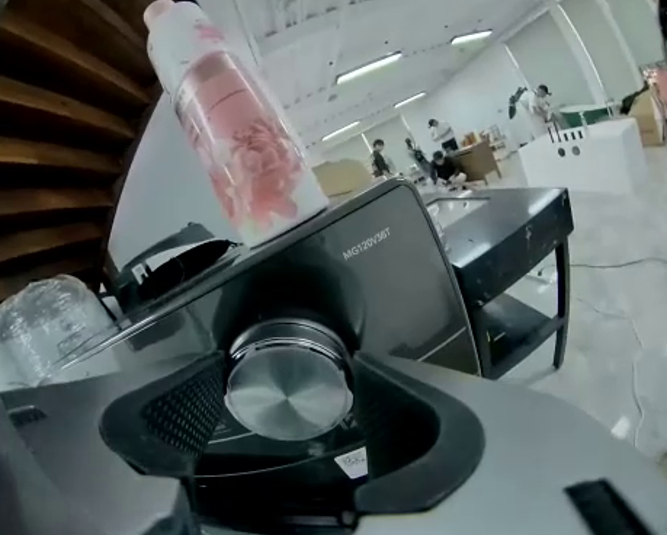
i need the depth for the surface at x=217, y=215
I need it in meters.
1.361 m
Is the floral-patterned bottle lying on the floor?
No, it is on top of the dark appliance.
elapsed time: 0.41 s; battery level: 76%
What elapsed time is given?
The elapsed time is 0.41 s.
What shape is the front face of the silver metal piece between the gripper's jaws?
Round, like a circle
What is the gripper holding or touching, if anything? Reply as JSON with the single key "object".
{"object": "silver round knob"}
Give me the range from the camera to the round silver dial near x=289, y=383. I need it in meters.
0.086 m
